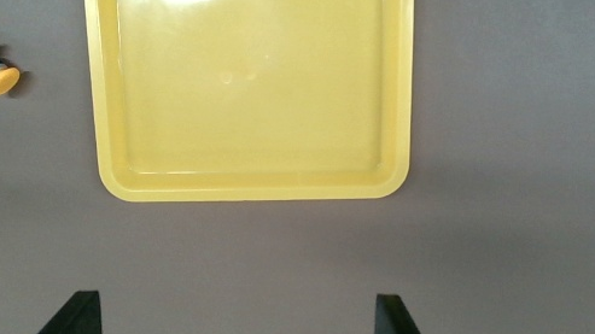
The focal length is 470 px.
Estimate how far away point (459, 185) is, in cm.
52.7
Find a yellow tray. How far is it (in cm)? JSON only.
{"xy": [252, 63], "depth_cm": 50.8}
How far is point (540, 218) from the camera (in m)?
0.53
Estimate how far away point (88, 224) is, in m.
0.54
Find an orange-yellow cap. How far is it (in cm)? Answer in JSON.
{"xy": [3, 78], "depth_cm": 48.9}
